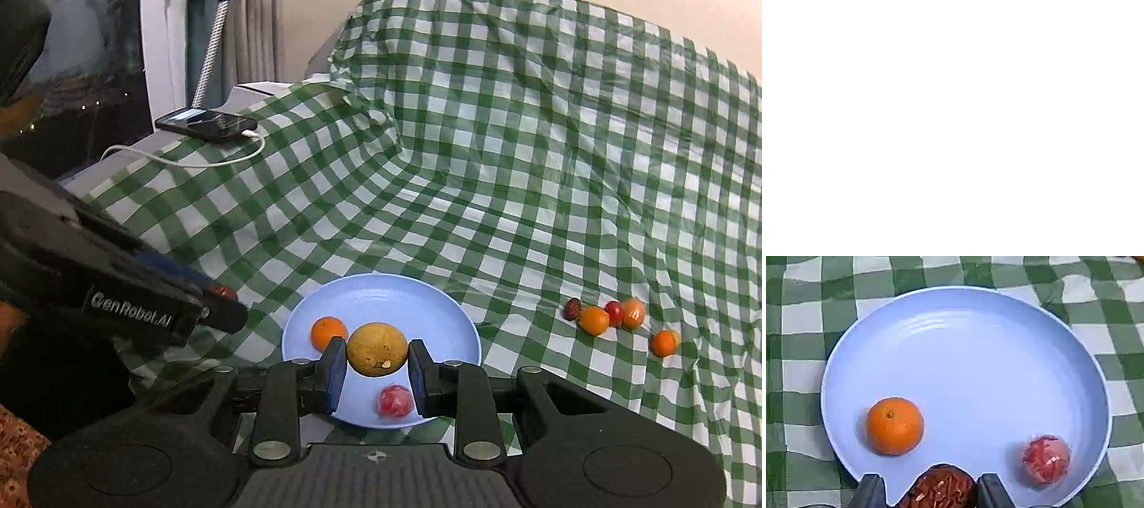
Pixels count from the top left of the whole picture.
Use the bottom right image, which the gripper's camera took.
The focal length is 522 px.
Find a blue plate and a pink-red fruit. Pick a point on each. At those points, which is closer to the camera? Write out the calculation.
Blue plate: at (970, 348), depth: about 40.0 cm
Pink-red fruit: at (1046, 458), depth: about 32.0 cm
Depths: 32.0 < 40.0
Closer to the camera: pink-red fruit
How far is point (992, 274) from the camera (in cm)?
46.4
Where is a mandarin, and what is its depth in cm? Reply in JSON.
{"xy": [895, 427], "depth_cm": 32.8}
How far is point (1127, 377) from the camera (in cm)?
39.7
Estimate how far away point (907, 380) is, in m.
0.378
